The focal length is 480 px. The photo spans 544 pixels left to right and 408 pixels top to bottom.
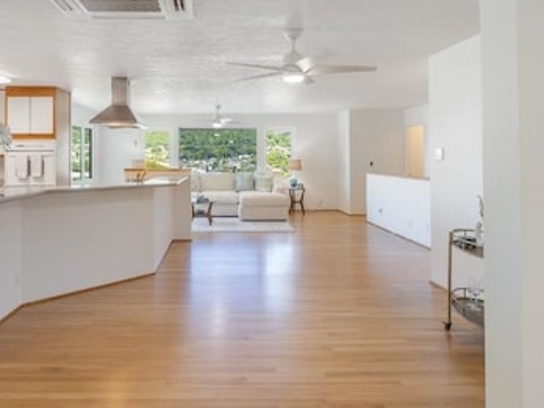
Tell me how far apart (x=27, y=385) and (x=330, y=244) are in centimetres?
502

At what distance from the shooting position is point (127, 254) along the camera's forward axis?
4870 mm

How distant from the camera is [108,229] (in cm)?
465

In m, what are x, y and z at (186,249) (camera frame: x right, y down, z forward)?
(-1.20, 0.60, 6.58)

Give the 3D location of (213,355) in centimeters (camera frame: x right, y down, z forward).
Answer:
(-39, 95, 312)

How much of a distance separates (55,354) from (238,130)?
891 cm

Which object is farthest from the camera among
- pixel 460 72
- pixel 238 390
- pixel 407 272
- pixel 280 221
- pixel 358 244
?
pixel 280 221

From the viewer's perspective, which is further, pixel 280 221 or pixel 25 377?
pixel 280 221

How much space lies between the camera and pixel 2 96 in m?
6.15

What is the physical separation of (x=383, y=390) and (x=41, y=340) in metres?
2.24

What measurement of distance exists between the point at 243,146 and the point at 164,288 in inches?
288

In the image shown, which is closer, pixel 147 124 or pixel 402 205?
pixel 402 205

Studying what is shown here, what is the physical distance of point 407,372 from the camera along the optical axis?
9.89 ft

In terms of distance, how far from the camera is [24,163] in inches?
244

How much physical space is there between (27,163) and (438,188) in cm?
519

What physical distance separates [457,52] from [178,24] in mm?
2613

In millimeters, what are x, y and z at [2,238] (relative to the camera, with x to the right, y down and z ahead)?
(-2053, 260, 3445)

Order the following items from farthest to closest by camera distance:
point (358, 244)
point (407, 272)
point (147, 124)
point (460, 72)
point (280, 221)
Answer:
point (147, 124) > point (280, 221) > point (358, 244) > point (407, 272) > point (460, 72)

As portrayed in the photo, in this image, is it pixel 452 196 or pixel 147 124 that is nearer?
pixel 452 196

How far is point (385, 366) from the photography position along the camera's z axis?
307 centimetres

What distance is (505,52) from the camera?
1704 mm

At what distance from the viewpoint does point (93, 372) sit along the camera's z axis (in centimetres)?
281

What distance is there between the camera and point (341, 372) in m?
2.95
